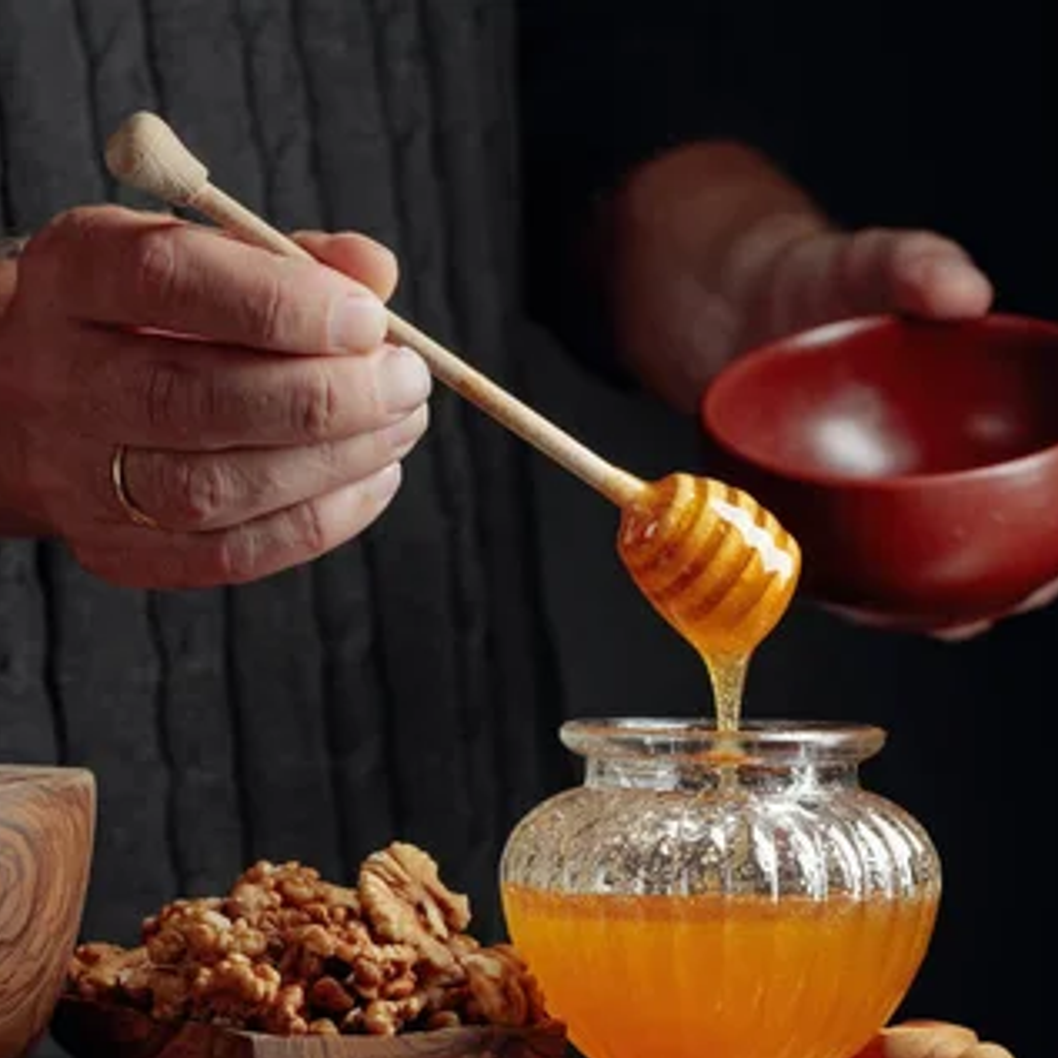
depth reading for the wooden bowl of walnuts at [312, 1002]: 88.4 centimetres
depth at the wooden honey dipper at [659, 518]: 93.1 centimetres
the point at [816, 922] distance from viewpoint: 88.8 centimetres
the point at [796, 839] range from camera: 90.0 centimetres
point-to-point distance the wooden bowl of walnuts at [312, 1002]–the wooden honey dipper at [659, 518]: 14.2 centimetres
distance from camera to the point at [619, 886]: 89.9 centimetres
the point at [15, 936] observed depth: 88.3 centimetres
